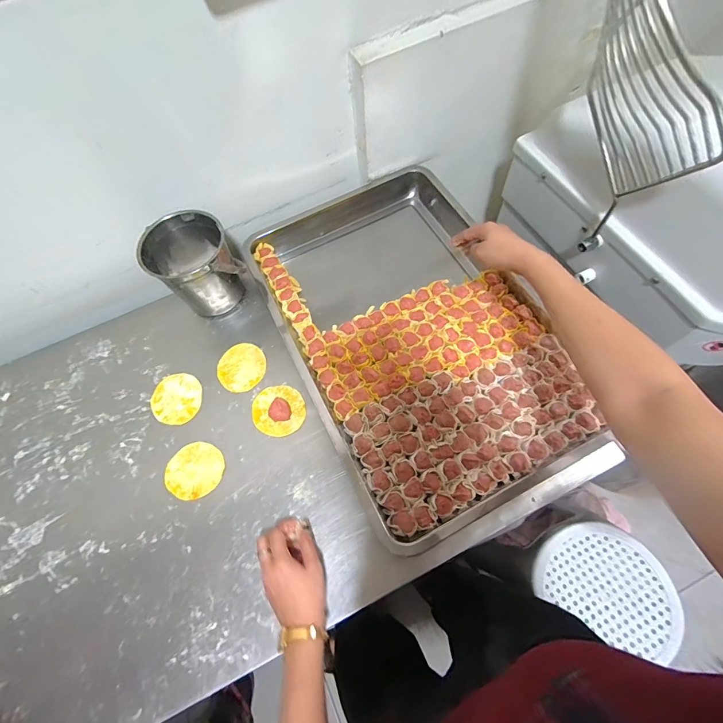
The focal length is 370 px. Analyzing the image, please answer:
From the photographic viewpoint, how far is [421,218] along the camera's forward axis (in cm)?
74.3

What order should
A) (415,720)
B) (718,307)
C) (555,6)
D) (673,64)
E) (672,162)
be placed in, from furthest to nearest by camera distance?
(415,720) > (555,6) > (718,307) > (672,162) > (673,64)

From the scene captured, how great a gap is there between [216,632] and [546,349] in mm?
595

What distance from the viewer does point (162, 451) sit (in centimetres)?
57.1

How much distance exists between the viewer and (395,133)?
2.182 ft

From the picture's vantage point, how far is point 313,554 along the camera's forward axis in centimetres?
46.4

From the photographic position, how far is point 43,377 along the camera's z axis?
639mm

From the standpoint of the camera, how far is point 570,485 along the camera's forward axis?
0.512 metres

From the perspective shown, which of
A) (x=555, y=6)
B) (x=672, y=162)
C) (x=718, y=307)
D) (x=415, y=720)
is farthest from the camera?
(x=415, y=720)

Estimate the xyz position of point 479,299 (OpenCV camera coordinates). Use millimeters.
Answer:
(194, -103, 608)

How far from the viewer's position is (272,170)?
2.139ft

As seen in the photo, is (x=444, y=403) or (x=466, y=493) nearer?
(x=466, y=493)

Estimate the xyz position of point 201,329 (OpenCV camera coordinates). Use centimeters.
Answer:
(-28.5, -5.7, 65.9)

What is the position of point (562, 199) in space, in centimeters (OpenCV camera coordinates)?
(35.6, -28.7, 65.3)

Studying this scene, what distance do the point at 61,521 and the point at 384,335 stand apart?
1.819 feet

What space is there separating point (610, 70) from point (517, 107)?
28.7 cm

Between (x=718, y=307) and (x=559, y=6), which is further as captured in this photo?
(x=559, y=6)

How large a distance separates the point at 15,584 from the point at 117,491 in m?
0.165

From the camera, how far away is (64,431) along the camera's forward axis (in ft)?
1.953

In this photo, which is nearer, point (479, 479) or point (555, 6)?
point (479, 479)

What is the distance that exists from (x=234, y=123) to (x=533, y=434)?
2.110 feet

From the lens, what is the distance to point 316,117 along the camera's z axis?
0.610m

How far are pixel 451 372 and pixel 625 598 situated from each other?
24.21 inches
